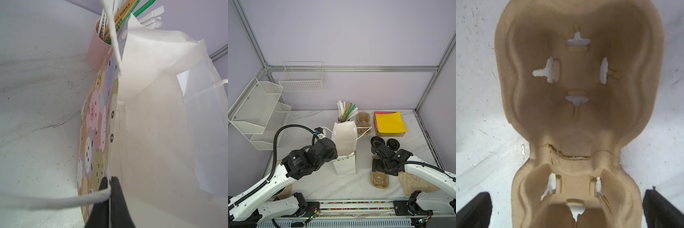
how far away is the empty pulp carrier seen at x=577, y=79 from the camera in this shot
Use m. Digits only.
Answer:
0.151
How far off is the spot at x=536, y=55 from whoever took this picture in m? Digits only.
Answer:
0.129
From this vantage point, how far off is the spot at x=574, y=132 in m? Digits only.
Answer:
0.122
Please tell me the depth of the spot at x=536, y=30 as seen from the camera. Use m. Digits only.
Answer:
0.118
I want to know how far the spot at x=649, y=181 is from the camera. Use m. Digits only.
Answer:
0.171
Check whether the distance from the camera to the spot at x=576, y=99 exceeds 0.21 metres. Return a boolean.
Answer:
false
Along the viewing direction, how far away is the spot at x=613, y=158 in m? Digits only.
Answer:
0.126
